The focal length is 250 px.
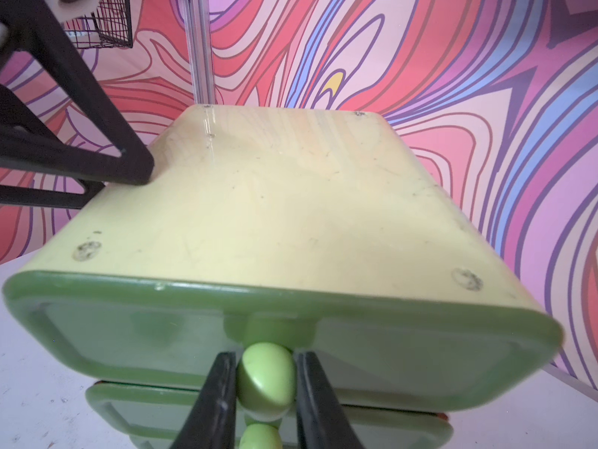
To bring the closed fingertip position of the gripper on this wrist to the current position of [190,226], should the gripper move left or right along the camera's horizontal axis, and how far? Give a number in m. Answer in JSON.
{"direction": "left", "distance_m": 0.036}

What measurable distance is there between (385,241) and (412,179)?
0.06 meters

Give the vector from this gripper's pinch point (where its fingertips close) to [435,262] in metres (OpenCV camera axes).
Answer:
(0.061, -0.037, 0.006)

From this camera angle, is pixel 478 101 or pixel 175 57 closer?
pixel 478 101

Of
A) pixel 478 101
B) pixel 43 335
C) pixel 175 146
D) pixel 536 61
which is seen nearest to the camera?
pixel 43 335

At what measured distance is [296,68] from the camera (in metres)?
0.42

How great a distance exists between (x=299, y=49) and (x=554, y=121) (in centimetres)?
33.1

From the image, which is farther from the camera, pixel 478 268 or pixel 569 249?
pixel 569 249

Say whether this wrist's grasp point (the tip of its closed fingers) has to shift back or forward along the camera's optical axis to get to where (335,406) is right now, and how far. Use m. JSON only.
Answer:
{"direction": "back", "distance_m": 0.033}

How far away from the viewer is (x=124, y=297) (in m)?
0.08

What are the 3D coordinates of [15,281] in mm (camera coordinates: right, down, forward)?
(-97, 18, 75)

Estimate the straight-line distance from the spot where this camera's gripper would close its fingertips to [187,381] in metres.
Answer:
0.04

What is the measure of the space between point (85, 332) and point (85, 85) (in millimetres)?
91

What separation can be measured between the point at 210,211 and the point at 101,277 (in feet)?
0.16

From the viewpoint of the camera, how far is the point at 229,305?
0.265 ft

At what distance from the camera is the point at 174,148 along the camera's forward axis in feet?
0.49

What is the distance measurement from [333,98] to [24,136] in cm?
39.4

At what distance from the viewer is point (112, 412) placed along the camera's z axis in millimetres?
116

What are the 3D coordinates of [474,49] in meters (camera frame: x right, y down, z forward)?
(0.187, -0.176, 0.292)

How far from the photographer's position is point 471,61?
0.973ft

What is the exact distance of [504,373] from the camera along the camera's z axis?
0.329 ft

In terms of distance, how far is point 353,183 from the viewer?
0.14 meters

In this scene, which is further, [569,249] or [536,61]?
[569,249]

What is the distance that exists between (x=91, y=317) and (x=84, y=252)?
2.2cm

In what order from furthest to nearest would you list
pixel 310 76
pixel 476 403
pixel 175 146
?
pixel 310 76
pixel 175 146
pixel 476 403

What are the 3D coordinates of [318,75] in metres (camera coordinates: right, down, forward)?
(0.029, -0.222, 0.406)

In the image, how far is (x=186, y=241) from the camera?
0.311 ft
